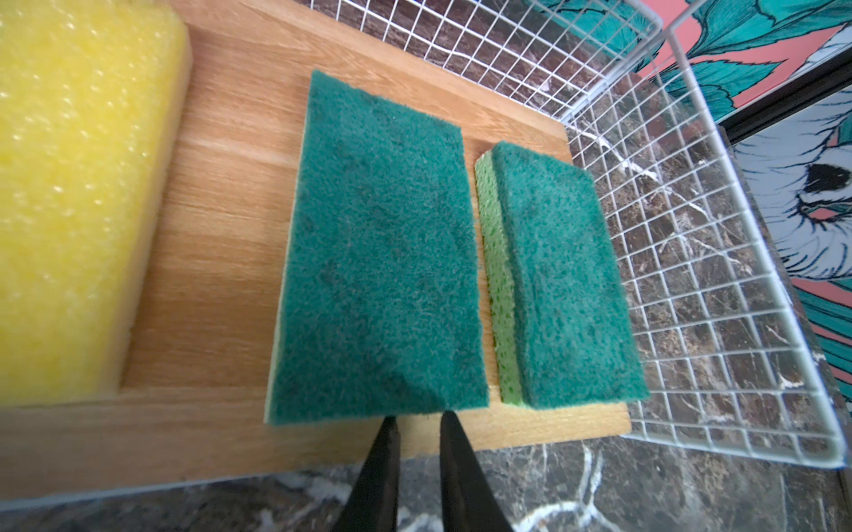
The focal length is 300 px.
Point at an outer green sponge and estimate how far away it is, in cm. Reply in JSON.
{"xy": [562, 285], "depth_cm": 13.6}
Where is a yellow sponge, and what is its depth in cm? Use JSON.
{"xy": [69, 184], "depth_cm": 7.4}
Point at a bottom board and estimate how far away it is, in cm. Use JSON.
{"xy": [221, 231], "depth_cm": 10.3}
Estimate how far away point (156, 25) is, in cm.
9.6
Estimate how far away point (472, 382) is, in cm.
10.2
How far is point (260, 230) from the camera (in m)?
0.109
